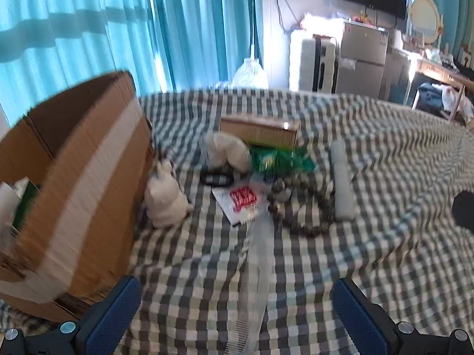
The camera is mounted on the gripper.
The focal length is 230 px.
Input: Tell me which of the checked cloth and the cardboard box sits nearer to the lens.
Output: The cardboard box.
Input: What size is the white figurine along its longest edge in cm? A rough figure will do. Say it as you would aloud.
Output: Seven centimetres.
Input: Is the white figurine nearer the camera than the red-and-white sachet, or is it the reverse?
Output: The white figurine.
